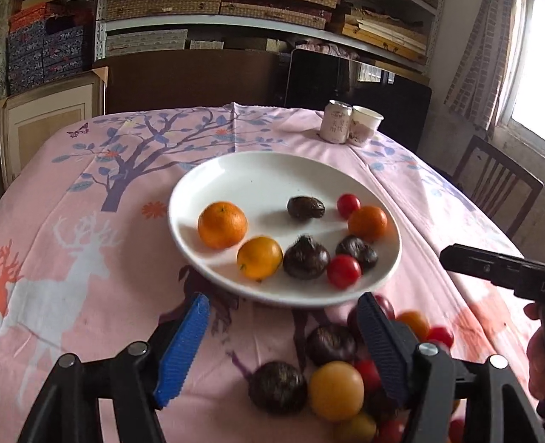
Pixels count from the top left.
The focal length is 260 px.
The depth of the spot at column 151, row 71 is 96 centimeters.
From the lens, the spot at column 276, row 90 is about 118 centimeters away.
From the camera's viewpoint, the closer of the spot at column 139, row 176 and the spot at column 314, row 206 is the spot at column 314, row 206.
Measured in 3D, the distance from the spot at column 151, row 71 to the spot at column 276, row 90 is 62 centimeters.
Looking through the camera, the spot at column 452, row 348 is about 19 centimeters away.
